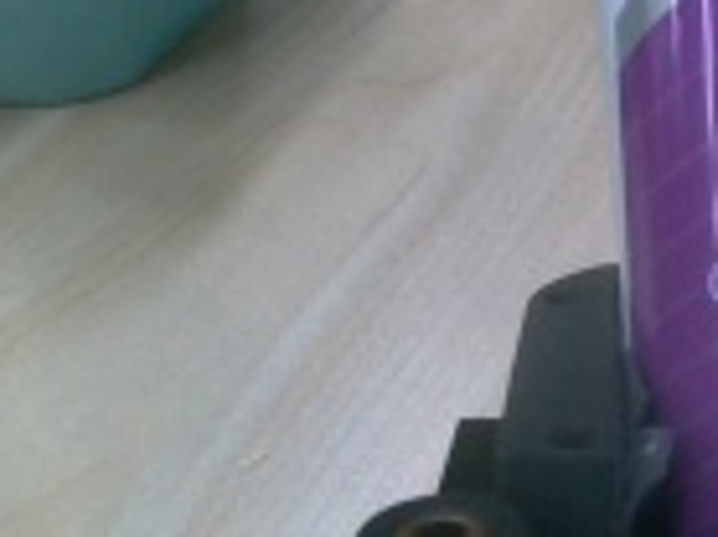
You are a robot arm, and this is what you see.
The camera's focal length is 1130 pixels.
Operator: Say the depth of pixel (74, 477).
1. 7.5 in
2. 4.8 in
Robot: 1
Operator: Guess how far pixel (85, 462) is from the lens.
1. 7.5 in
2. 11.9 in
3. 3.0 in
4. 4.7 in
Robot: 1
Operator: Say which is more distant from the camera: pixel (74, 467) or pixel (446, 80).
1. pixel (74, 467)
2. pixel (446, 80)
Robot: 2
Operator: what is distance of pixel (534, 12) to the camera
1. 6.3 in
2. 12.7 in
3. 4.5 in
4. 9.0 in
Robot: 4
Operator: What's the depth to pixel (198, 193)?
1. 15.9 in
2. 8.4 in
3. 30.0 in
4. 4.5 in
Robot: 2
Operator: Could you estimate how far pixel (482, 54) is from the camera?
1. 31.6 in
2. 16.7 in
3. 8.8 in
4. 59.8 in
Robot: 3
